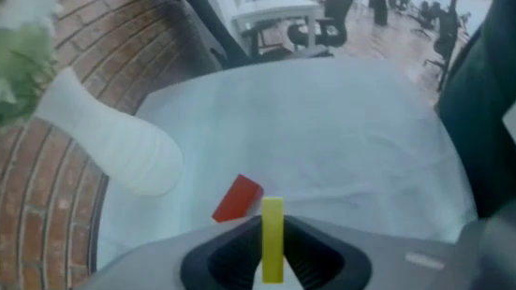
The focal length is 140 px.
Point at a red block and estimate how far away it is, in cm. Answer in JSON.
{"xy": [238, 197], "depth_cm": 15.5}
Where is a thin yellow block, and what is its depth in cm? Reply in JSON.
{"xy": [273, 240], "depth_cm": 9.6}
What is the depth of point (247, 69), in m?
0.328
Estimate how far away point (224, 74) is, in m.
0.337
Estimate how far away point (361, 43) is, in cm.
160.9
